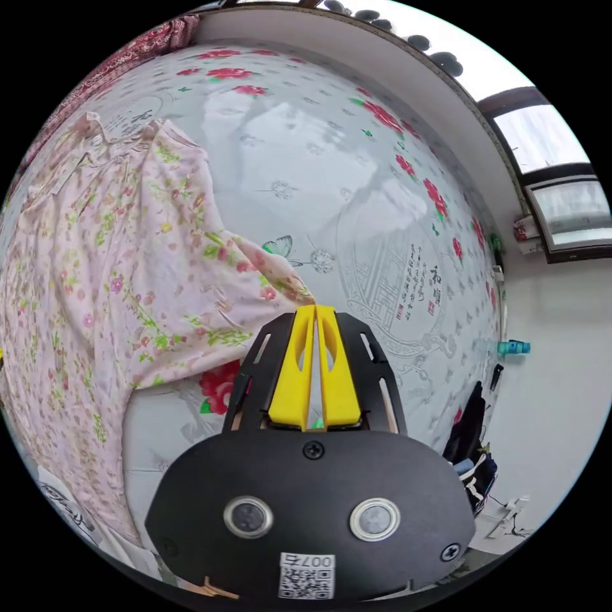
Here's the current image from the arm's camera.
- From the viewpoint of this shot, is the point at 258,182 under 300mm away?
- yes
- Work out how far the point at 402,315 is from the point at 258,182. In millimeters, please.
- 321mm
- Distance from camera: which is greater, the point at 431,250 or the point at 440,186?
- the point at 440,186
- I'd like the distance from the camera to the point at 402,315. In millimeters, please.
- 304mm
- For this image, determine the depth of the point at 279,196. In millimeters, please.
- 217mm
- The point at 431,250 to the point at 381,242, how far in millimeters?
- 193mm
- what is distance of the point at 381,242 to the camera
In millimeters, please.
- 288mm
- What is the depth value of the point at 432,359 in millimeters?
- 352mm
